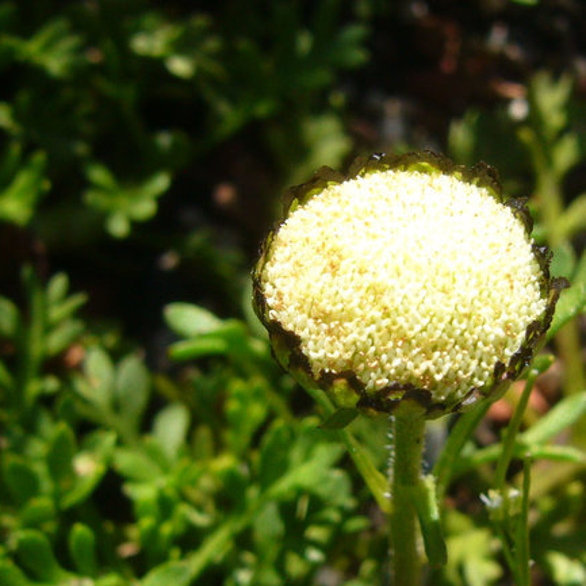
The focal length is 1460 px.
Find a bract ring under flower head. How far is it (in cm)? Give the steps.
Pixel: (405, 284)
Edge pixels: (253, 276), (559, 290)
Apparent size = √((559 − 253)² + (290 − 276)²) = 306 px
Physical size ≈ 1.3 cm
Depth = focal length × physical size ÷ apparent size = 1460 × 1.3 ÷ 306 = 6.2 cm
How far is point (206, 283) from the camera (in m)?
0.110
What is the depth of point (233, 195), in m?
0.114
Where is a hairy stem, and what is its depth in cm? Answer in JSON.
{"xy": [405, 516], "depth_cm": 7.2}
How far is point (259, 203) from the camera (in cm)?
11.4
